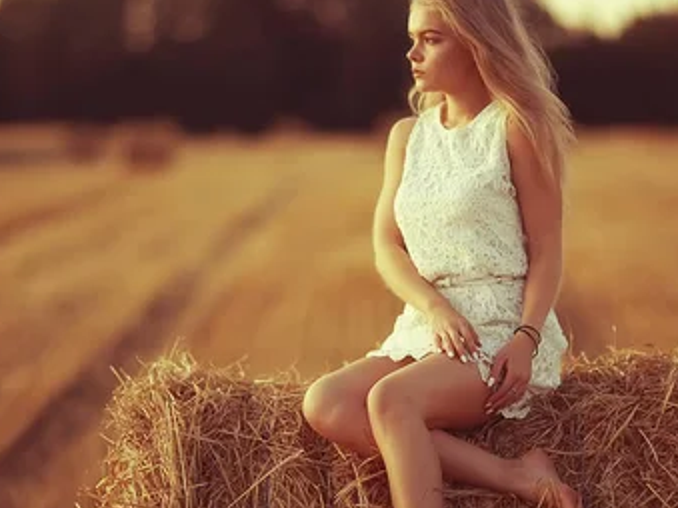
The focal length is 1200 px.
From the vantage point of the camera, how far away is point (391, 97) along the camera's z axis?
3778cm

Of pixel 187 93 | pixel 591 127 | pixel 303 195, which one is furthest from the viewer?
pixel 187 93

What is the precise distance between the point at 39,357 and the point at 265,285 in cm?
242

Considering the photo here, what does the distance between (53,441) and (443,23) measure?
365cm

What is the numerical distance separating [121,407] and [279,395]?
17.5 inches

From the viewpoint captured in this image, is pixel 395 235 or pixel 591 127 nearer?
pixel 395 235

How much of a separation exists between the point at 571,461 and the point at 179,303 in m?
6.62

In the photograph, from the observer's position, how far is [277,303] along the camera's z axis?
9.00 metres

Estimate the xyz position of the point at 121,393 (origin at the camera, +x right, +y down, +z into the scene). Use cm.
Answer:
(-61, 39, 339)

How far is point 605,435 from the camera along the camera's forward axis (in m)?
3.24

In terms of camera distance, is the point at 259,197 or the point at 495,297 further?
the point at 259,197

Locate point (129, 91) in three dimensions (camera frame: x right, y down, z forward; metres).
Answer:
(-6.83, -5.30, 39.31)

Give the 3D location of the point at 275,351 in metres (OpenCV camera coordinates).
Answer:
(-0.39, 0.59, 7.32)

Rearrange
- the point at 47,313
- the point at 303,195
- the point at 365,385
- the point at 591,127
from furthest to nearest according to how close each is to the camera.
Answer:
the point at 591,127
the point at 303,195
the point at 47,313
the point at 365,385

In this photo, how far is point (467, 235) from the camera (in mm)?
3371

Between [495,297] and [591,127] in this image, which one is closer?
[495,297]

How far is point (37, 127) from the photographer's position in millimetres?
38953

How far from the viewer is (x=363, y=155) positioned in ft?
89.4

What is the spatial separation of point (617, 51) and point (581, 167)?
17.5ft

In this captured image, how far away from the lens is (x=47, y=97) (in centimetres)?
3888

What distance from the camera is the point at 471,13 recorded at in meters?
3.30

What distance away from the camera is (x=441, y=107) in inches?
142

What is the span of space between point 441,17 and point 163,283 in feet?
23.8
